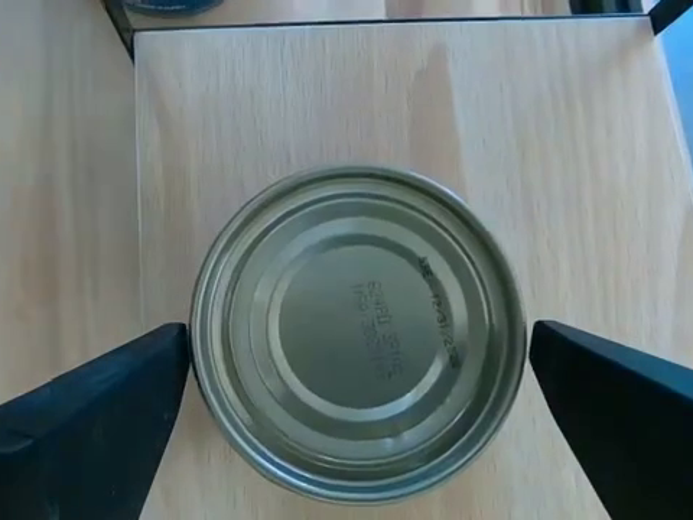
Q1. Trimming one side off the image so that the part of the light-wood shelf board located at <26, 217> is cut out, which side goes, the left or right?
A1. left

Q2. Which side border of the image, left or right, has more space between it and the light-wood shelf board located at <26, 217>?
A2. right

